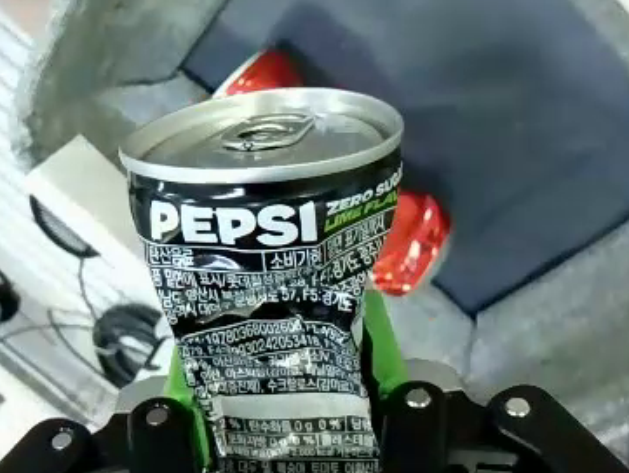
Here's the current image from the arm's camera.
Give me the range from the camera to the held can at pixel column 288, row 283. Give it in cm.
11.2 cm

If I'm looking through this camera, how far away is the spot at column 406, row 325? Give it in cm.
35.6 cm

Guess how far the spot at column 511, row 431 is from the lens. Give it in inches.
4.1 in

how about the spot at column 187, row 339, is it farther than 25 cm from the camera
No

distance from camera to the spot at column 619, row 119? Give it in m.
0.266 m

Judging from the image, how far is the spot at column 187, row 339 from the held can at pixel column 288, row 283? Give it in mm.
23 mm

